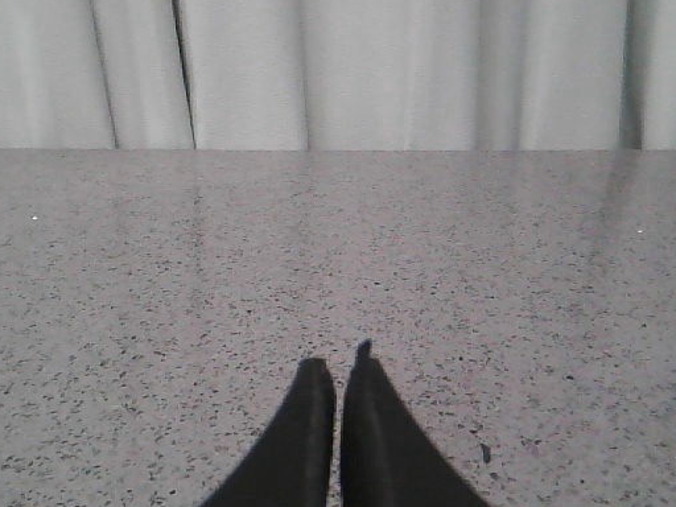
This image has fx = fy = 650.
**Question:** How far is the spot at (528, 94) from where the picture was taken, in m? Leave out the unit.
**Answer:** 0.591

**Question:** Depth reading at the spot at (543, 378), in m? Leave out the unit.
**Answer:** 0.276

**Question:** Has the spot at (329, 151) got more than 1 metre of space between it and the camera?
**Answer:** no

**Question:** The spot at (333, 285) closer than the spot at (321, 390)?
**Answer:** no

**Question:** The spot at (50, 98) is how far from the camera, in m? Leave out the unit.
**Answer:** 0.586

**Question:** How far is the spot at (114, 17) from me, looking through this camera, in m? Leave out the unit.
**Answer:** 0.559

**Question:** How far from the spot at (50, 98) is the spot at (329, 151), in m? Leave out the unit.
**Answer:** 0.257

**Question:** how far is the spot at (543, 378) from the spot at (528, 94) in real life
Use m. Leave out the unit.
**Answer:** 0.383

